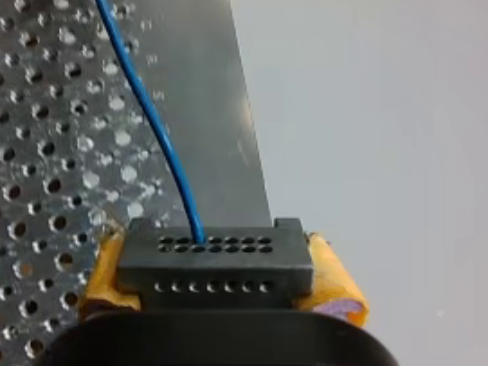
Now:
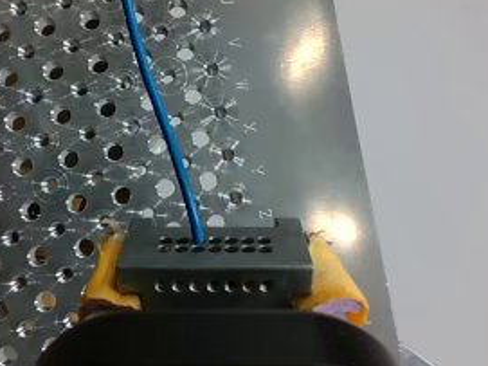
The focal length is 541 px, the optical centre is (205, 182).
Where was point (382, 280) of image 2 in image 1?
out of view
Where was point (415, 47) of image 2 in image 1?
[331, 200]
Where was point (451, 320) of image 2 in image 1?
out of view
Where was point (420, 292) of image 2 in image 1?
out of view
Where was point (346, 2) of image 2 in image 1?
[273, 163]
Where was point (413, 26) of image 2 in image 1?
[329, 182]
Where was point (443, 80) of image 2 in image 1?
[355, 227]
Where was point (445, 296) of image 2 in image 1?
out of view
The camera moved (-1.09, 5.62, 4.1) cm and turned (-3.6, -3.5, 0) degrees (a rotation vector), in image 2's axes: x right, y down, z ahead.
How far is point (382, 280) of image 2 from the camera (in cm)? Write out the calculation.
Match in image 1: out of view, so can't triangulate
Depth ≈ 24.8 cm
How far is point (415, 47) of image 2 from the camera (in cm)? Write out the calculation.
Match in image 1: (331, 200)
Lens distortion: small
Corrected for the turn = (331, 200) rotated by (3.6, 3.5, 0) degrees = (366, 166)
Shift in y = 166 − 47 = 119 px
Pixels from centre = 166 − 182 = -16 px
Depth = (focal length × move down − pixels from centre × move ahead) / shift = (541 × 5.62 − (-16) × 4.1) / 119 = (3040.42 − (-65.6)) / 119 = 3106.02 / 119 = 26.1 cm
